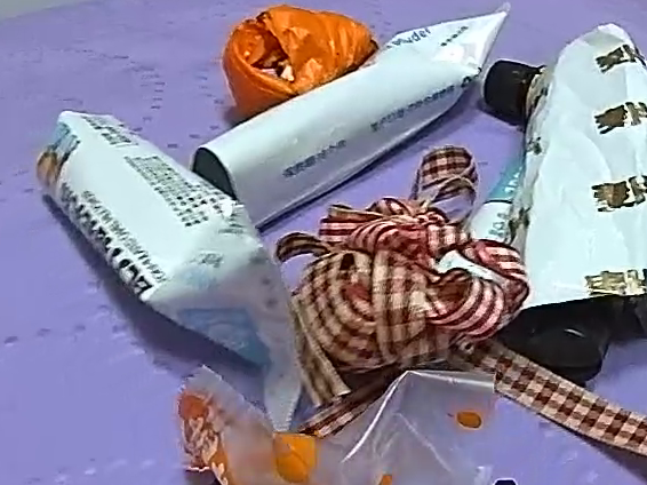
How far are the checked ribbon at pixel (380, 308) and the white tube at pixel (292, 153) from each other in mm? 78 mm
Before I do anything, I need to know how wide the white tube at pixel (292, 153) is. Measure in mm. 28 mm
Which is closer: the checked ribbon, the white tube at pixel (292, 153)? the checked ribbon
